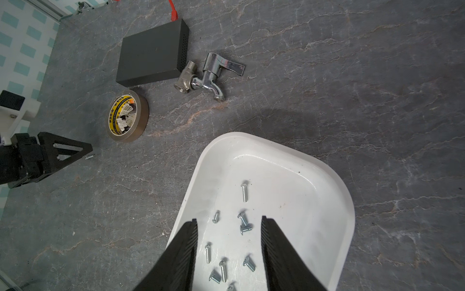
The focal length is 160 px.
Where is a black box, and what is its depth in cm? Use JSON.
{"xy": [154, 50], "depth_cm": 32.8}
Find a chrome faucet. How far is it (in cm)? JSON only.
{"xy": [189, 82], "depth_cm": 28.1}
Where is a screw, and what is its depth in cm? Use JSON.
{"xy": [247, 263], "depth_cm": 21.5}
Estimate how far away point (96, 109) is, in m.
0.402
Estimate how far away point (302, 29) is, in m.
0.255
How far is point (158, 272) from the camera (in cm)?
6.2
